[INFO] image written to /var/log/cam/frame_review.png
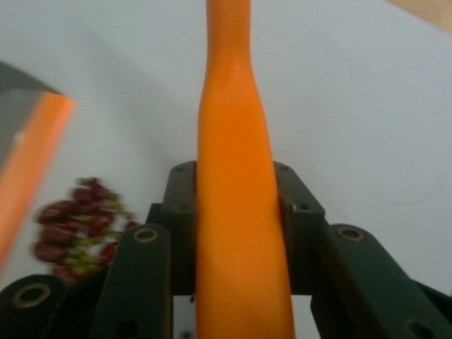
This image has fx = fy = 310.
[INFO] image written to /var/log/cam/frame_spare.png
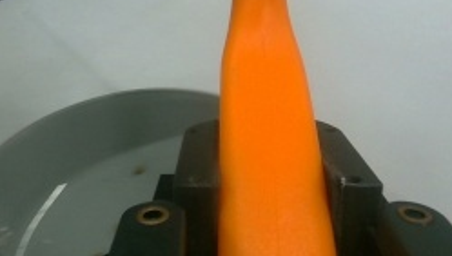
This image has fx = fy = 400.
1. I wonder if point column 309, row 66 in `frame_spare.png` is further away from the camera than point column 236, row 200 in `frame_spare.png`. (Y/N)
Y.
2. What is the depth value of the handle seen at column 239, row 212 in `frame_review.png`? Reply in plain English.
The depth is 8.3 centimetres.
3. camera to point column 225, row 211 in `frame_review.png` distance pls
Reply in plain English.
Point column 225, row 211 in `frame_review.png` sits about 8.4 centimetres away.
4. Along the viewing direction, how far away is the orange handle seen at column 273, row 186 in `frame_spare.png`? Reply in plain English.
8.3 centimetres from the camera.
